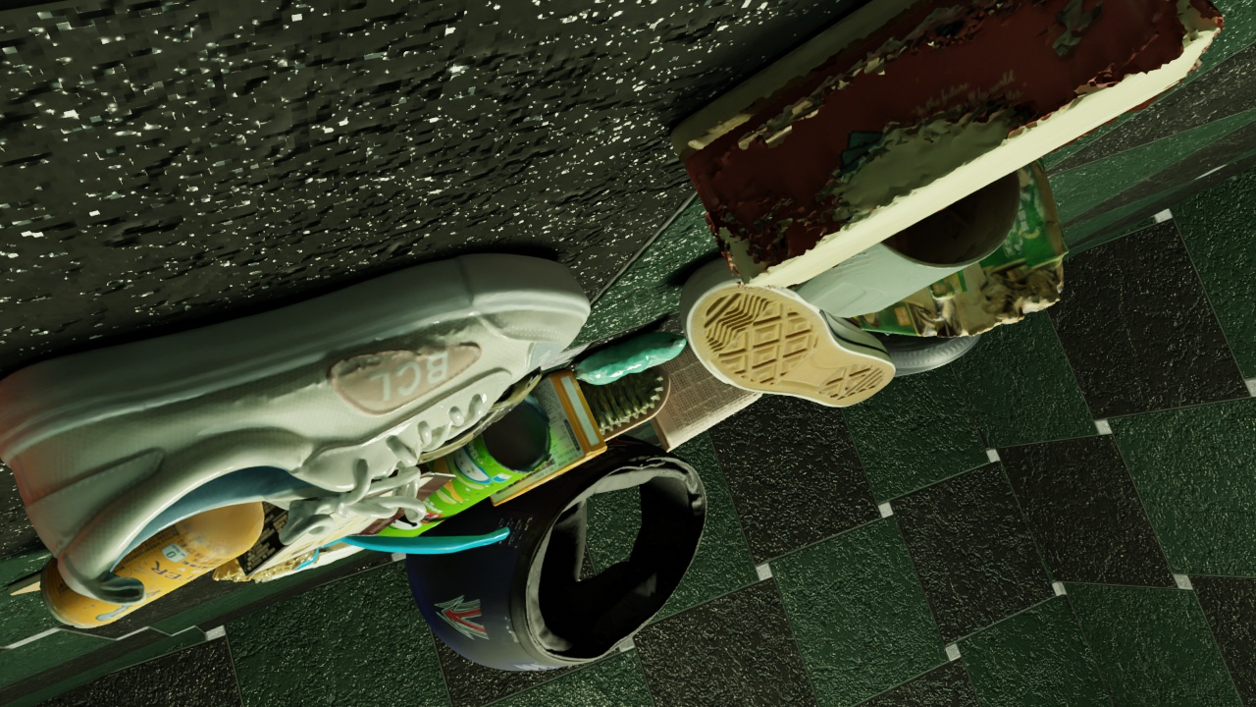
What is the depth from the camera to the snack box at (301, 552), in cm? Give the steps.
Opposite edges: (213, 577), (451, 475)
Actual span across the view ≈ 19.4 cm
Span in the image = √((451 - 213)² + (577 - 475)²) = 259 px
Focal length ≈ 900 px
Depth = focal length × actual span / span in the image = 900 × 19.4 / 259 = 67.4 cm
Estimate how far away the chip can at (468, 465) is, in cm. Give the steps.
Opposite edges: (378, 535), (546, 415)
Actual span across the view ≈ 18.0 cm
Span in the image = √((546 - 378)² + (535 - 415)²) = 206 px
Depth = focal length × actual span / span in the image = 900 × 18.0 / 206 = 78.6 cm
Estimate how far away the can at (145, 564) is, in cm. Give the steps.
Opposite edges: (43, 598), (263, 527)
Actual span across the view ≈ 14.0 cm
Span in the image = √((263 - 43)² + (598 - 527)²) = 231 px
Depth = focal length × actual span / span in the image = 900 × 14.0 / 231 = 54.5 cm
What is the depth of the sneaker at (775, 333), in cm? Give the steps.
Opposite edges: (682, 288), (889, 383)
Actual span across the view ≈ 16.7 cm
Span in the image = √((889 - 682)² + (383 - 288)²) = 228 px
Depth = focal length × actual span / span in the image = 900 × 16.7 / 228 = 65.9 cm
